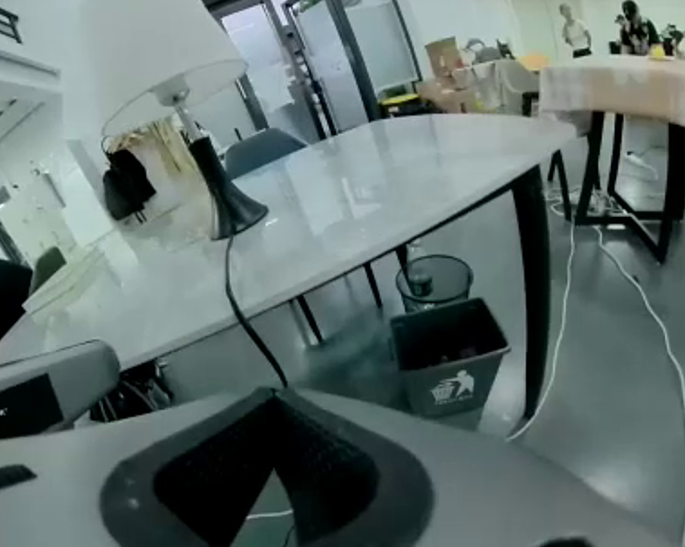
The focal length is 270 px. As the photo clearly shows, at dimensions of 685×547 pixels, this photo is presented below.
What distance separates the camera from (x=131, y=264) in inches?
16.25

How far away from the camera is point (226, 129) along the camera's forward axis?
2.988 metres

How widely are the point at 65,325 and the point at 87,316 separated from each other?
0.060m

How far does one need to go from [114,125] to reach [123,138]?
10.193ft

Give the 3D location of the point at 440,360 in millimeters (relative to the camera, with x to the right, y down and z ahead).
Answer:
(301, 260, 829)

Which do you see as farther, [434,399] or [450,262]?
[450,262]

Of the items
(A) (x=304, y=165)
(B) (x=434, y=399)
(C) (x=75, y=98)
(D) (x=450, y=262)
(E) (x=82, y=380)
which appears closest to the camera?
(E) (x=82, y=380)

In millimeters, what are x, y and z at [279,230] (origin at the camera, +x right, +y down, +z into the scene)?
(-74, -52, 317)

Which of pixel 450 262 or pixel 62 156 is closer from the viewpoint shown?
pixel 450 262

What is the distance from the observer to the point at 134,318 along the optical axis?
0.243 metres

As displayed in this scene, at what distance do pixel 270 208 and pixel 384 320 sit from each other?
34.60 inches

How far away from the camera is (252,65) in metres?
2.772

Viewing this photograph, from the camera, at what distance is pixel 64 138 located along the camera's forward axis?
6.219ft

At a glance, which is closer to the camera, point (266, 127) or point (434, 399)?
point (434, 399)

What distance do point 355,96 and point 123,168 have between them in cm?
314.4

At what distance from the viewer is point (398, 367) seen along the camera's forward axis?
0.634 meters

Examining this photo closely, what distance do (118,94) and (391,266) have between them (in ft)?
4.486

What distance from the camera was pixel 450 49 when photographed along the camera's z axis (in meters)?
2.941

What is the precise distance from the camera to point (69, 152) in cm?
187.7

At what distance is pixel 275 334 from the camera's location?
49.96 inches

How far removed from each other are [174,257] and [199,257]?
72mm

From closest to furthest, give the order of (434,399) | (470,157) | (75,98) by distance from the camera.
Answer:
(470,157), (434,399), (75,98)

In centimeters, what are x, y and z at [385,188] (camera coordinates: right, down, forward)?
(5.3, -9.9, 32.2)
